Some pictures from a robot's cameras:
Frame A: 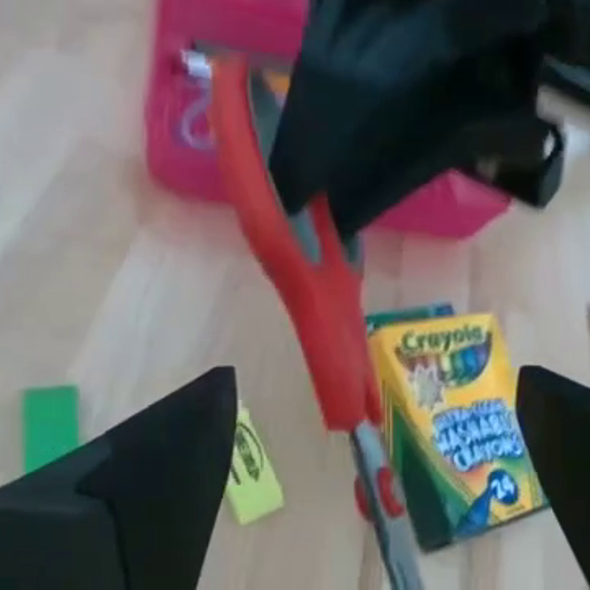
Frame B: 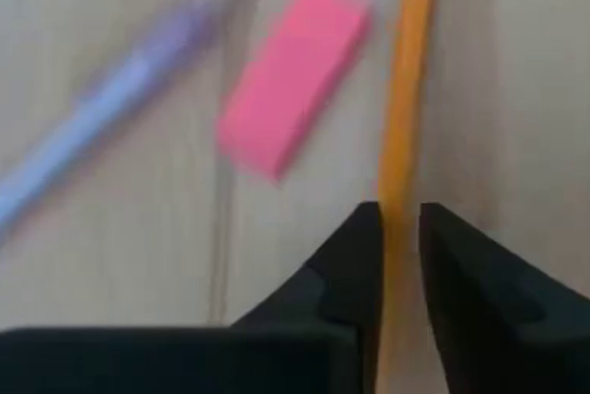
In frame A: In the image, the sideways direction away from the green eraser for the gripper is right.
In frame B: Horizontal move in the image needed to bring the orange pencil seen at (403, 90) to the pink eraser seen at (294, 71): left.
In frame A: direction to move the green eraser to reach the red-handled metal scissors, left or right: right
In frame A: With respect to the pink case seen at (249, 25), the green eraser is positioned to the left in the frame.
